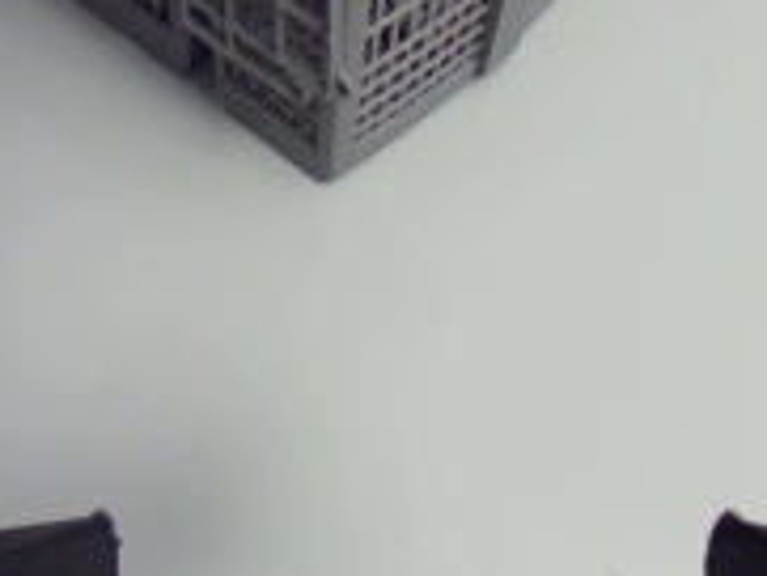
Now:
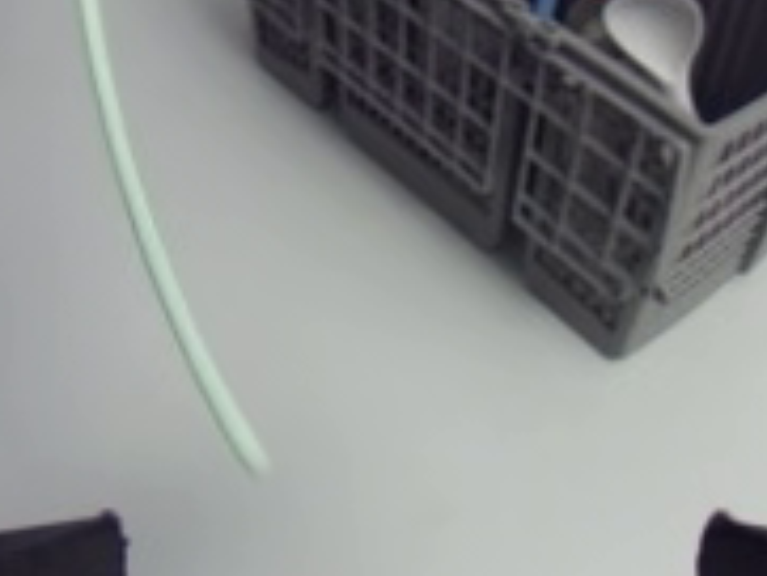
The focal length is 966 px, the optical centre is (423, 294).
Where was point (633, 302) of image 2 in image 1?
[322, 103]
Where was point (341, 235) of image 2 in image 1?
[25, 75]
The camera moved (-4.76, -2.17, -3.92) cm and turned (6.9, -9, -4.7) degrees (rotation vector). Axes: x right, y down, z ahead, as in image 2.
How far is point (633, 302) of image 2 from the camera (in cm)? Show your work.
Match in image 1: (322, 103)
Lens distortion: small
With the camera's turn undone = (322, 103) rotated by (-6.9, 9, 4.7) degrees = (486, 221)
Shift in x = 486 − 633 = -147 px
Pixels from centre = 486 − 423 = 63 px
Depth = (focal length × move right − pixels from centre × move ahead) ÷ shift = (966 × (-4.76) − 63 × (-3.92)) ÷ (-147) = (-4598.16 − (-246.96)) ÷ (-147) = -4351.2 ÷ (-147) = 29.6 cm
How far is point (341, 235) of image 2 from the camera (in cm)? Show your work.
Match in image 1: (25, 75)
Lens distortion: too large to triangulate
Depth by eye ≈ 35.7 cm
